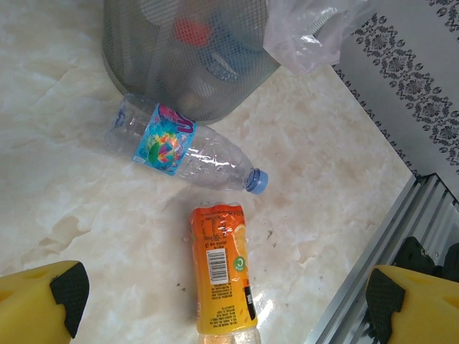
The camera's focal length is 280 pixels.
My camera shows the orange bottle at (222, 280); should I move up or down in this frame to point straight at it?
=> down
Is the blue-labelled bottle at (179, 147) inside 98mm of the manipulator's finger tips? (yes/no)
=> no
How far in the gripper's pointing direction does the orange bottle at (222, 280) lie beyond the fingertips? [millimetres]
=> 133
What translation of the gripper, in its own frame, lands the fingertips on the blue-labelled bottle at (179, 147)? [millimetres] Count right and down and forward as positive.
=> (-50, 33, 210)
